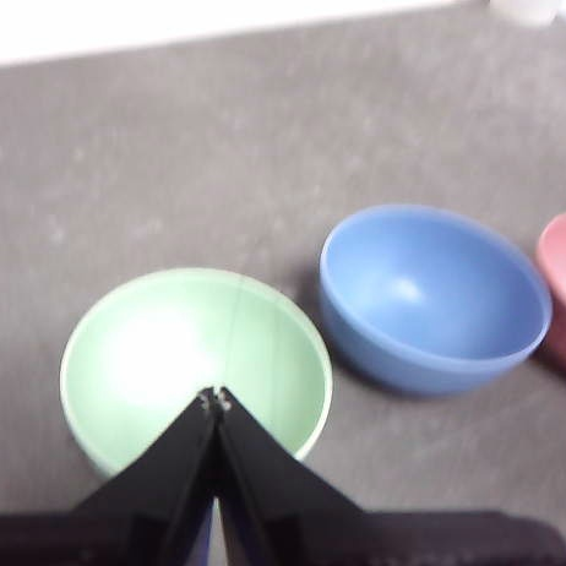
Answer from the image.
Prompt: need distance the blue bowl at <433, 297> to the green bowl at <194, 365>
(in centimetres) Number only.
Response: 20

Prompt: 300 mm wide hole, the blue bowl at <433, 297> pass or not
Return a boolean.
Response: true

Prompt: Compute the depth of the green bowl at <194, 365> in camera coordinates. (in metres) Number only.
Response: 0.38

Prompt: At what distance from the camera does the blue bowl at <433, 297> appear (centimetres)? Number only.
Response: 44

